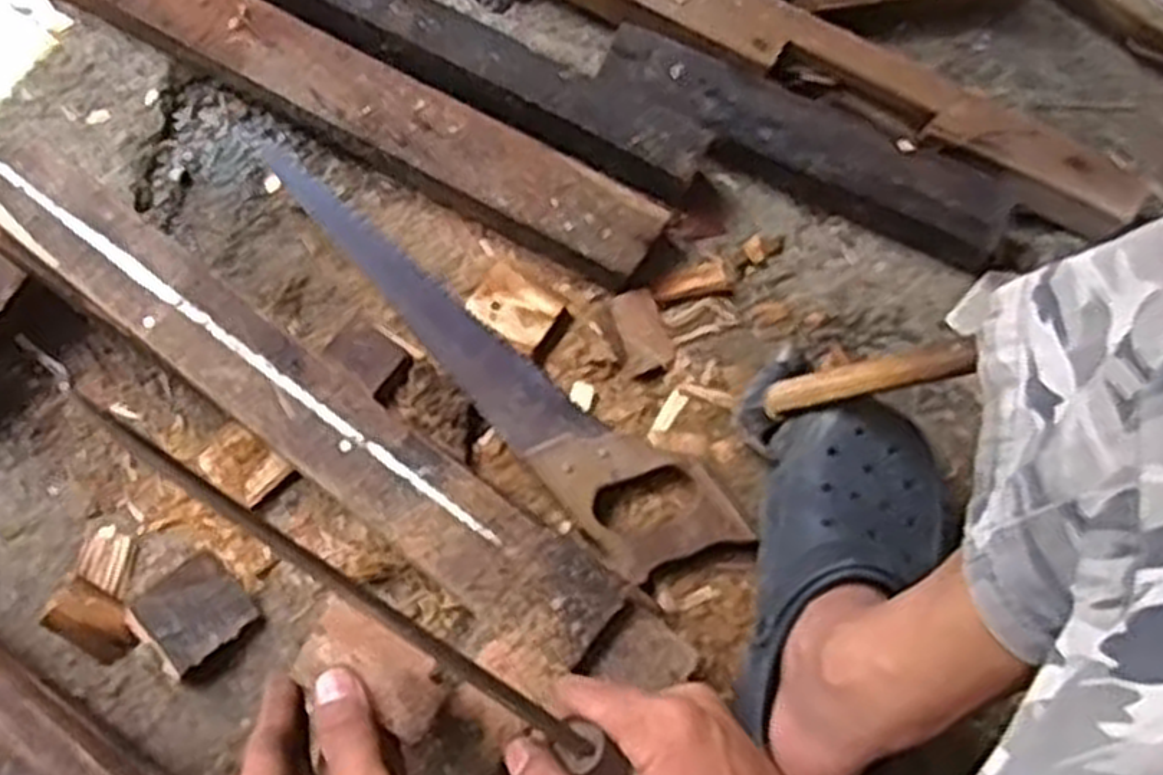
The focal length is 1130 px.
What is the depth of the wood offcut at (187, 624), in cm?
76.4
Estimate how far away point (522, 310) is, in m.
0.82
